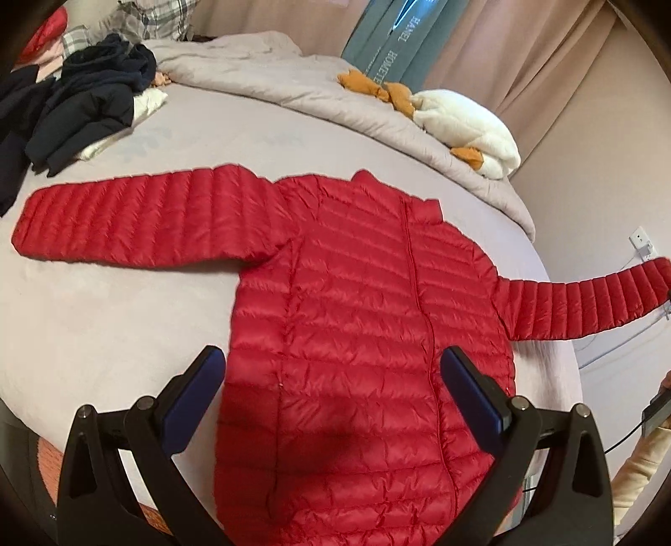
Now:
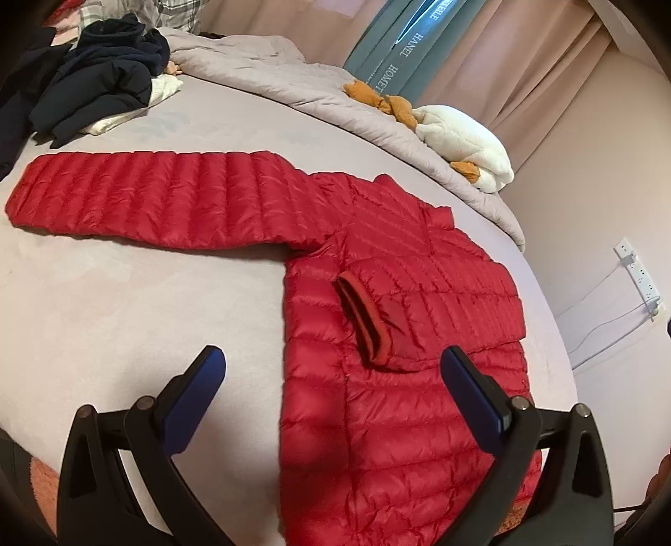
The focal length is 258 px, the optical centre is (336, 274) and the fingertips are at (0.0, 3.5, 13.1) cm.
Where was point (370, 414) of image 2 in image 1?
[301, 423]
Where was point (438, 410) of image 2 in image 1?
[377, 424]
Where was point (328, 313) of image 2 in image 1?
[269, 323]
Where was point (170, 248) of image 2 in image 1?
[139, 267]
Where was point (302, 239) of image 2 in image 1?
[246, 254]
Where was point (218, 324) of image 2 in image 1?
[175, 334]
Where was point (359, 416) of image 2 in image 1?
[290, 424]
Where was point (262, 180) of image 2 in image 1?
[217, 197]
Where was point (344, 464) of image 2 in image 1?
[269, 466]
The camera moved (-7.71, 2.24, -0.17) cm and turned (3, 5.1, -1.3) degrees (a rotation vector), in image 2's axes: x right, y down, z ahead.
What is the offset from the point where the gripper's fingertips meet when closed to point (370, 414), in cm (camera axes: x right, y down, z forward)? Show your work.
In image 1: (301, 423)
Lens distortion: too large to triangulate
Estimated depth ≈ 18.1 cm
Right of the camera ≈ 2.7 cm
Down from the camera ≈ 11.1 cm
Offset = (right, down, depth) - fingertips = (2.7, 11.1, 18.1) - (0.0, 3.5, 13.1) = (2.7, 7.6, 5.0) cm
Would the fingertips close on that exact spot? no
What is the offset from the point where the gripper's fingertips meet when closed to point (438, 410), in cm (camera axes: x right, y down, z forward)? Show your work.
In image 1: (377, 424)
Lens distortion: too large to triangulate
Estimated depth ≈ 19.9 cm
Right of the camera ≈ 9.3 cm
Down from the camera ≈ 12.5 cm
Offset = (right, down, depth) - fingertips = (9.3, 12.5, 19.9) - (0.0, 3.5, 13.1) = (9.3, 9.0, 6.8) cm
Would the fingertips close on that exact spot? no
